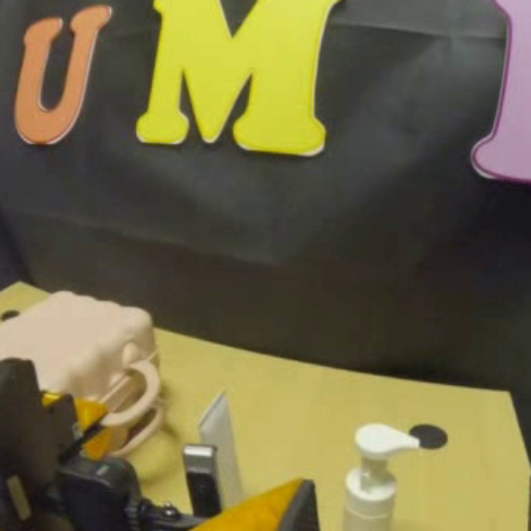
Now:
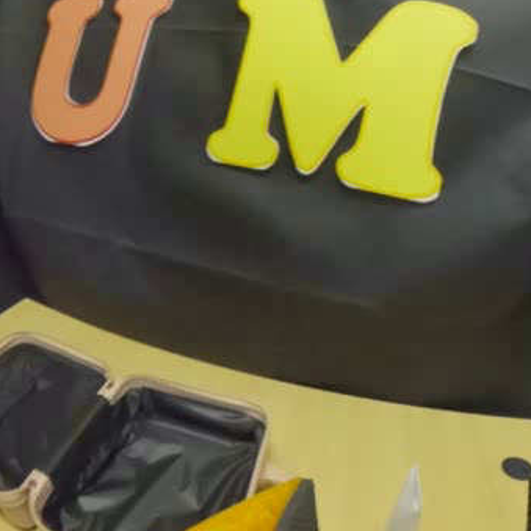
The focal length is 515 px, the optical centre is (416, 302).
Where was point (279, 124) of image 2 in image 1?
[187, 101]
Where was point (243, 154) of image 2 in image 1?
[162, 132]
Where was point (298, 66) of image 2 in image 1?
[198, 48]
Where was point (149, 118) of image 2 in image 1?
[98, 113]
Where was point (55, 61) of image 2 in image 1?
[30, 77]
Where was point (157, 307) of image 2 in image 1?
[113, 280]
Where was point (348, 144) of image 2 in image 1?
[241, 110]
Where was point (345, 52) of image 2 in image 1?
[234, 28]
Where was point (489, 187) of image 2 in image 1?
[376, 132]
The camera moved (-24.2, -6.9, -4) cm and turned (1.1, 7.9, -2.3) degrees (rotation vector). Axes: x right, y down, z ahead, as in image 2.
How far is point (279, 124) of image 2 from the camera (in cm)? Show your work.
Match in image 1: (187, 101)
Lens distortion: too large to triangulate
Depth by eye ≈ 71.7 cm
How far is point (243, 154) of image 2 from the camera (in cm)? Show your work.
Match in image 1: (162, 132)
Lens distortion: too large to triangulate
Depth by eye ≈ 72.6 cm
